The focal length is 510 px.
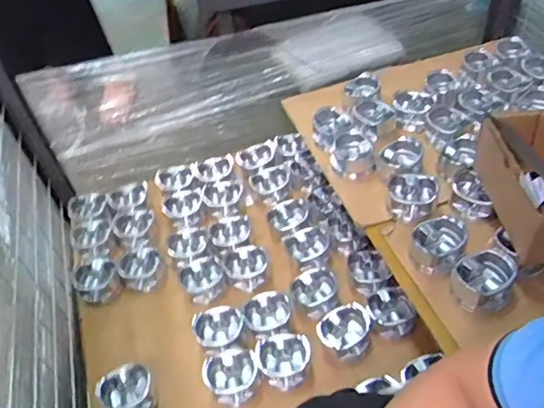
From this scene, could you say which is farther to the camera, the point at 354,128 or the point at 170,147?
the point at 170,147

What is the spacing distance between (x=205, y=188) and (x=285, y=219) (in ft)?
0.553

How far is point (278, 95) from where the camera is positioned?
3.492ft

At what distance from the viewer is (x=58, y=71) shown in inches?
34.48

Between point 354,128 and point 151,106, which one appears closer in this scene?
point 354,128

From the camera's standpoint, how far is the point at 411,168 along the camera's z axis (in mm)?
800

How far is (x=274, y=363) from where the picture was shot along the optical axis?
746 mm

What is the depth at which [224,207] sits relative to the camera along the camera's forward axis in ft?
3.144

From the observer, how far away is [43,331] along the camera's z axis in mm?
709

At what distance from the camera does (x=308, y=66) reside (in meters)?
1.046

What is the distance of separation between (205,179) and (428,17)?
59.8cm

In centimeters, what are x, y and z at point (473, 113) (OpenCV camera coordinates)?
(34.3, -15.3, 87.1)

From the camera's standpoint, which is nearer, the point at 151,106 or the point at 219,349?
the point at 219,349

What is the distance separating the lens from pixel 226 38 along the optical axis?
0.919m

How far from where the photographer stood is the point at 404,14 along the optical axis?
1.125 meters

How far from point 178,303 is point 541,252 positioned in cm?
55.9

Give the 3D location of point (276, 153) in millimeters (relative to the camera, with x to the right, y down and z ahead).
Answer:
(9, -102, 1026)

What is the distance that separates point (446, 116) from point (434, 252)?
0.917ft

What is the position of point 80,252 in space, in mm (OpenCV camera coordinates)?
(-340, 86, 912)

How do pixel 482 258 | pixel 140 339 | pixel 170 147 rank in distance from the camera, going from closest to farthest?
pixel 482 258, pixel 140 339, pixel 170 147

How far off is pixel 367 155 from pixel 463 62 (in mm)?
304

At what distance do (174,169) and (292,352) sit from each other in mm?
453

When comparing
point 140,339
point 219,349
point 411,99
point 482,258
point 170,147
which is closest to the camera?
point 482,258
